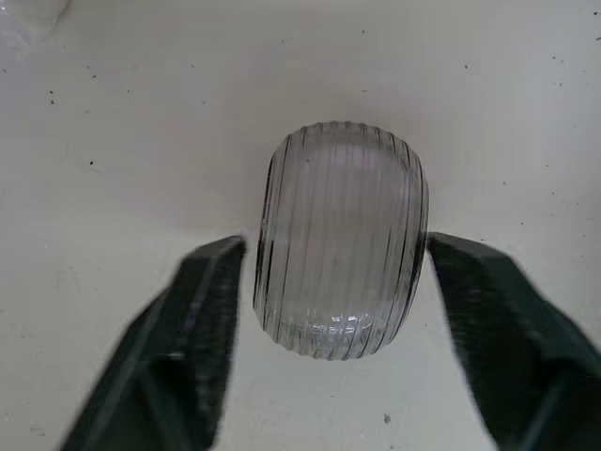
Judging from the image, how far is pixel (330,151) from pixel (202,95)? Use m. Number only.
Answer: 0.048
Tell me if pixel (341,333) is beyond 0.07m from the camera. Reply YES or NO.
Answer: YES
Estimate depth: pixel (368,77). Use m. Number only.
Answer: 0.114
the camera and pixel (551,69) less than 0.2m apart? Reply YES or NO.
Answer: YES
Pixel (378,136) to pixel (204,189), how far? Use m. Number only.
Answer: 0.055
